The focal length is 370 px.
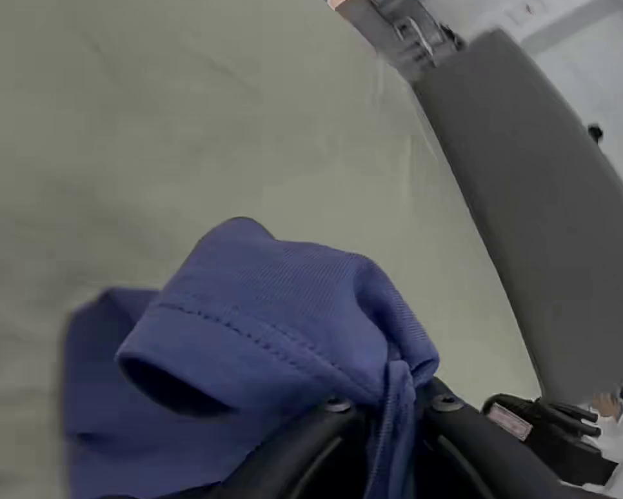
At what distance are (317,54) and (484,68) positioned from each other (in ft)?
2.43

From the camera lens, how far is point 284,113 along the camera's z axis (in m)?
0.61

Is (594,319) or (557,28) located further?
(557,28)

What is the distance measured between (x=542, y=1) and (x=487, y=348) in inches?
331.20

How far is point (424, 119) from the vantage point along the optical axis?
137.6 cm

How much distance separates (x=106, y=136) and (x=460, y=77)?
4.405 feet

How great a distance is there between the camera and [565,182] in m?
0.91

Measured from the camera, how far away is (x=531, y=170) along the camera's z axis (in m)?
1.00

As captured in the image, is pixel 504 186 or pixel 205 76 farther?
pixel 504 186

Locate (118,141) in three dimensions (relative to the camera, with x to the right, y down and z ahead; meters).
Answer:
(-0.198, -0.102, 0.333)

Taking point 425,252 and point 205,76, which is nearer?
point 205,76

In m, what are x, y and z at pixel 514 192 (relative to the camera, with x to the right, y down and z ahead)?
(0.637, -0.176, 1.029)

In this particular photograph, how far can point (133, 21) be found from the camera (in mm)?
411

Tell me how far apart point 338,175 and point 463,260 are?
0.46 metres

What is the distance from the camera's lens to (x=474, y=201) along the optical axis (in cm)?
112.6

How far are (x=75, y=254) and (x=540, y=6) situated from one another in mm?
8746

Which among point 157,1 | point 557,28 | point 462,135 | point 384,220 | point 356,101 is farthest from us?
point 557,28

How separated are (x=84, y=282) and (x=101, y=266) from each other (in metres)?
0.02

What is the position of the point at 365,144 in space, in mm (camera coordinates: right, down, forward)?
(121, -239, 811)

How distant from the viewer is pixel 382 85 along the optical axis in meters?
1.23

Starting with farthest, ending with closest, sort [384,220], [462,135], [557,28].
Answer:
[557,28]
[462,135]
[384,220]

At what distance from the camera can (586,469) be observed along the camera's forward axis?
0.628 feet

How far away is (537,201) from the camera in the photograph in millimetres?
967
